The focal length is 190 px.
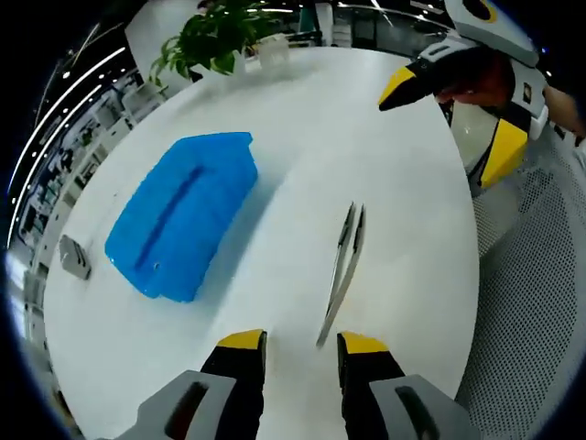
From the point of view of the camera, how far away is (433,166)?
19.1 cm

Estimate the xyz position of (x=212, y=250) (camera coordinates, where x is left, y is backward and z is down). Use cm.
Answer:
(8.1, -15.9, 1.0)

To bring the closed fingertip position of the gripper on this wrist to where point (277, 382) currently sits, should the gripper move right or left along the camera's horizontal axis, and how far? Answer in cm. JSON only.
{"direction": "left", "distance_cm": 2.2}

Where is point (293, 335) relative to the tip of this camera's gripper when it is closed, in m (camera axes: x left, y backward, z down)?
(0.011, -0.011, 0.011)

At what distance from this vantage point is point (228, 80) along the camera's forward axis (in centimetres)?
47.0

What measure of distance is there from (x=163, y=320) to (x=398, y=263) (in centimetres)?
21.8

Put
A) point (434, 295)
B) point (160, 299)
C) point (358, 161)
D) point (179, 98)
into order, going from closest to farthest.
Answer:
point (434, 295)
point (160, 299)
point (358, 161)
point (179, 98)

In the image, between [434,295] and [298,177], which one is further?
[298,177]

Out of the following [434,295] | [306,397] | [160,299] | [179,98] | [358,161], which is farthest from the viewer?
[179,98]

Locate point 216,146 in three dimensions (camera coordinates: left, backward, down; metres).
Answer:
(0.097, -0.182, -0.103)

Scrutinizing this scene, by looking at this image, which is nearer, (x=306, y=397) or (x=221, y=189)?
(x=306, y=397)

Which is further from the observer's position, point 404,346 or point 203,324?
point 203,324

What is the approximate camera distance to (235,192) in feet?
0.56

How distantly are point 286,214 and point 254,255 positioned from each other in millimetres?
47

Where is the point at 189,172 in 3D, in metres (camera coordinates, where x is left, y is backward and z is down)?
(0.152, -0.214, -0.088)

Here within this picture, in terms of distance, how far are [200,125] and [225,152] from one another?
223 millimetres

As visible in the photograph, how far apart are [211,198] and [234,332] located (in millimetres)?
106

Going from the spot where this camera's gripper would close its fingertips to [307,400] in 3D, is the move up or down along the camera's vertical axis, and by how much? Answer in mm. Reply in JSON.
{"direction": "down", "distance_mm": 55}

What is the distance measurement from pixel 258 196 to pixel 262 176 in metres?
0.03

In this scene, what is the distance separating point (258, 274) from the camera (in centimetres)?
15.1

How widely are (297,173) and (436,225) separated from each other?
0.15m

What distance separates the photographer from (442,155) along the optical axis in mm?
200

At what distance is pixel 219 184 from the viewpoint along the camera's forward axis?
0.14 m

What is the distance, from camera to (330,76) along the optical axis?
1.228ft

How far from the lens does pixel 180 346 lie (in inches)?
4.91

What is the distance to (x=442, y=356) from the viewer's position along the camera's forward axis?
10.2 centimetres

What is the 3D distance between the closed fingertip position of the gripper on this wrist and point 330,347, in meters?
0.02
